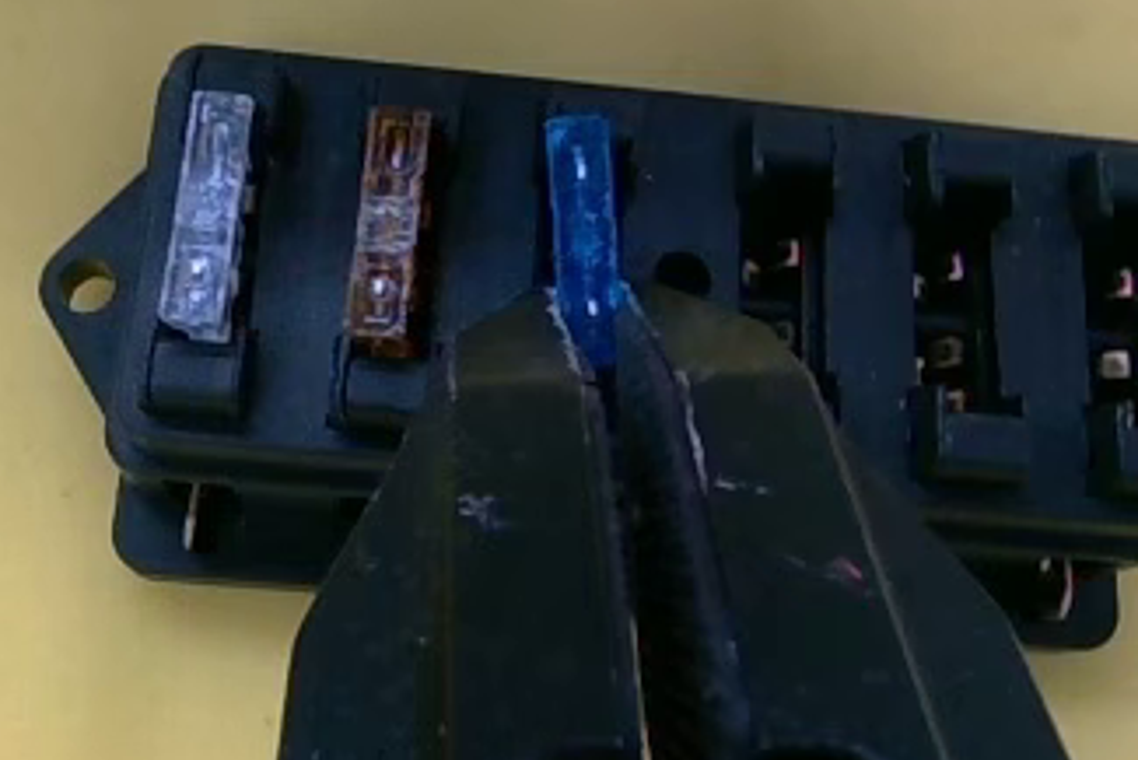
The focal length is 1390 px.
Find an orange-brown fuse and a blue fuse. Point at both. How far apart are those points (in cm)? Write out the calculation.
Orange-brown fuse: pixel (390, 232), depth ≈ 10.8 cm
Blue fuse: pixel (576, 201), depth ≈ 10.5 cm
Gap across the image ≈ 1.4 cm
Depth gap = 10.8 - 10.5 = 0.3 cm
Total distance = sqrt(gap across the image^2 + depth gap^2) = sqrt(1.4^2 + 0.3^2) = 1.4 cm
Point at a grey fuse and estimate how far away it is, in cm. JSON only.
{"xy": [208, 208], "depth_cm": 10.7}
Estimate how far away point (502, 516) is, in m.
0.067
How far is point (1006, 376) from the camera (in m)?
0.113
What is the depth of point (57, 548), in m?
0.121
